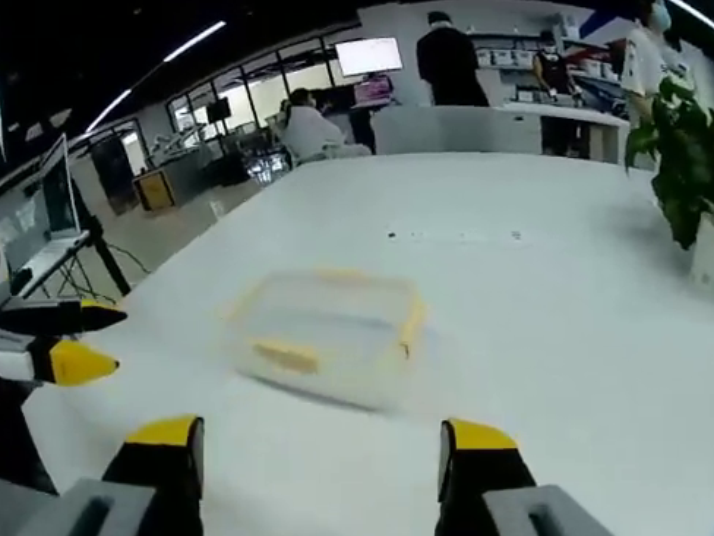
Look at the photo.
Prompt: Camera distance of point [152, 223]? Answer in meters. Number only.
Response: 3.308

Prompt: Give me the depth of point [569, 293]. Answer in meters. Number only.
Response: 0.319

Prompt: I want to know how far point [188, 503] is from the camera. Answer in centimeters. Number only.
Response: 5.5

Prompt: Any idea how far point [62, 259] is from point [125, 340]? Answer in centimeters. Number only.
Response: 30.0

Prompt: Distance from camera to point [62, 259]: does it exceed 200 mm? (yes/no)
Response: Yes.

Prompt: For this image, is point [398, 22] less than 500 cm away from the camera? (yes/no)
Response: Yes.

